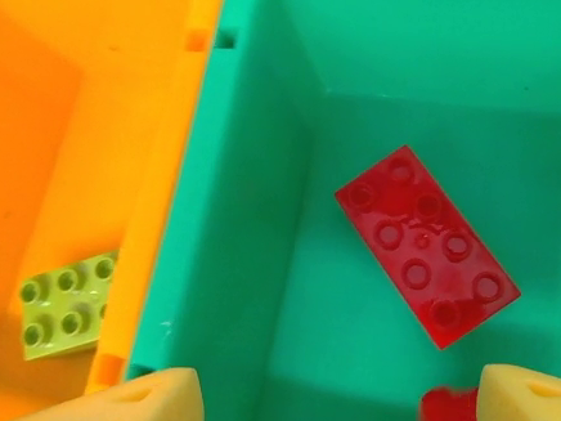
Looking at the picture, what's the actual width of the red lego seen at (440, 265)?
(A) 0.7 cm
(B) 3.0 cm
(C) 1.4 cm
(D) 0.3 cm
Answer: B
What does the red lego seen at (440, 265) measure lengthwise?
(A) 6.1 cm
(B) 3.1 cm
Answer: A
depth from camera for the green container seen at (543, 71)
(A) 8.5 cm
(B) 16.4 cm
Answer: B
